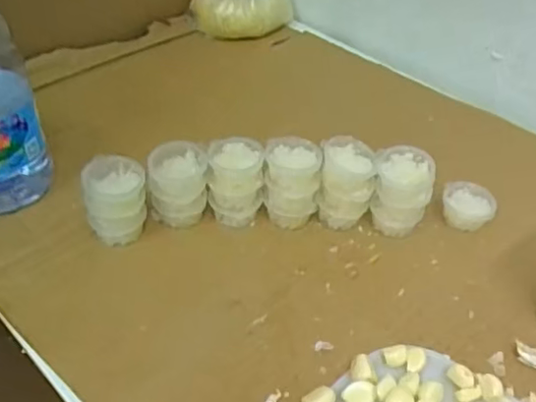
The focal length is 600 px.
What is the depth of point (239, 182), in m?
0.54
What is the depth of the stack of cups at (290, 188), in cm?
56.0
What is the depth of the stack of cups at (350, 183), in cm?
55.9
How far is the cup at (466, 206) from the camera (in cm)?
58.3
